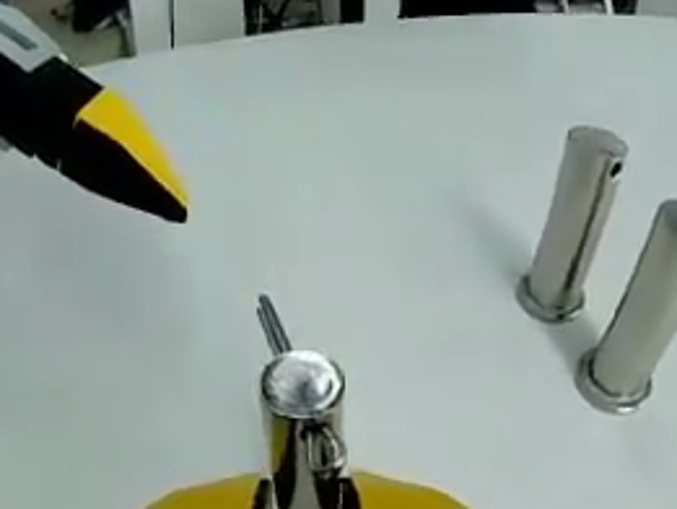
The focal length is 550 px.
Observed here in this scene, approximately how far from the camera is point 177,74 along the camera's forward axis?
0.361 m

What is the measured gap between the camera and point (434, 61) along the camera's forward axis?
1.257 ft

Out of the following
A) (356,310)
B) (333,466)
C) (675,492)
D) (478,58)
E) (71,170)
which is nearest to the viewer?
(333,466)

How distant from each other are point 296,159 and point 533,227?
0.115 meters

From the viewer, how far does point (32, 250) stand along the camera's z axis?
0.676 feet

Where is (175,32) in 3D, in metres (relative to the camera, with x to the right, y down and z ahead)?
(-0.574, -0.801, 1.810)

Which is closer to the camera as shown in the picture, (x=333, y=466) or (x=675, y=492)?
(x=333, y=466)

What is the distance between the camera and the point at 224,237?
0.215 meters

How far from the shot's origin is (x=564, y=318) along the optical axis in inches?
7.07

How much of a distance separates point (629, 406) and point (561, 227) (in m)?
0.060

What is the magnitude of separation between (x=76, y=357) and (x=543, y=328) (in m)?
0.156

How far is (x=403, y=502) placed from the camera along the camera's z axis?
100 millimetres

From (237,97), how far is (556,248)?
22.6 centimetres

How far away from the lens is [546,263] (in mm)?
175

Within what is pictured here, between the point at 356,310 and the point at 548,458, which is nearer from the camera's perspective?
the point at 548,458

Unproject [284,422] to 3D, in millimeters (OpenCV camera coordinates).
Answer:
(-8, 26, 83)

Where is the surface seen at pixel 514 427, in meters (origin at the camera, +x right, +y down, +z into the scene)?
(0.051, 0.049, 0.148)

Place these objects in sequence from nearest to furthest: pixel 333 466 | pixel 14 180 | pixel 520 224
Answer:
pixel 333 466 < pixel 520 224 < pixel 14 180

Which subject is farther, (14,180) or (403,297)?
(14,180)

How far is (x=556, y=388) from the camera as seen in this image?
0.158m

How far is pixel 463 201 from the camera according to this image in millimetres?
238

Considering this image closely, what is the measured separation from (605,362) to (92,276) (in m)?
0.181

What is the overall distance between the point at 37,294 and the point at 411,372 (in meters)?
0.138
